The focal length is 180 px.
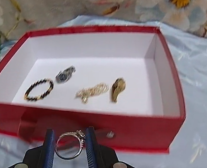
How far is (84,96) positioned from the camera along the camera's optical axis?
0.350 meters

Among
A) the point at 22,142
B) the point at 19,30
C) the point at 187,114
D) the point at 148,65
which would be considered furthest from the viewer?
the point at 19,30

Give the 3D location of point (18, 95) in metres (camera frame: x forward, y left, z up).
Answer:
(0.366, 0.189, -0.025)

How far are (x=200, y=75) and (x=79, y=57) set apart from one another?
31.0cm

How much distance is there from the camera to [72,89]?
1.221ft

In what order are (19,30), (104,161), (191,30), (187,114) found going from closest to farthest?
(104,161) → (187,114) → (191,30) → (19,30)

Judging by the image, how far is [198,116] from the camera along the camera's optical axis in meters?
0.312

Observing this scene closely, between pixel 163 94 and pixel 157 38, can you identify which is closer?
pixel 163 94

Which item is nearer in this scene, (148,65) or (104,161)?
(104,161)

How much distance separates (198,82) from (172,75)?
14.9cm

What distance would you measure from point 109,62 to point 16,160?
0.982ft

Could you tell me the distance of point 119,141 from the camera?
0.252m

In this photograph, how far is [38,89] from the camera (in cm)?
37.5

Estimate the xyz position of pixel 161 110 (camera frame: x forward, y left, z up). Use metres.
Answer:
(0.320, -0.111, -0.048)

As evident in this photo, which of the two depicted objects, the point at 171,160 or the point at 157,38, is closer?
the point at 171,160

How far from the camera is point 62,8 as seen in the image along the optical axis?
0.476 meters

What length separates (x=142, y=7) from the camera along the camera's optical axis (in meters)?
0.450

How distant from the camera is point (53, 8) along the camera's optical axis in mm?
477

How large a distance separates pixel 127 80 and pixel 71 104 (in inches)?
5.18

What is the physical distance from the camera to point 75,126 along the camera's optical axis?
234 mm

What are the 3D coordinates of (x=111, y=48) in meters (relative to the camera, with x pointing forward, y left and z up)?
(0.426, -0.020, 0.085)

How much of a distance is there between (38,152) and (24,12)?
1.687 ft

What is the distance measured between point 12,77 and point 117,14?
327mm
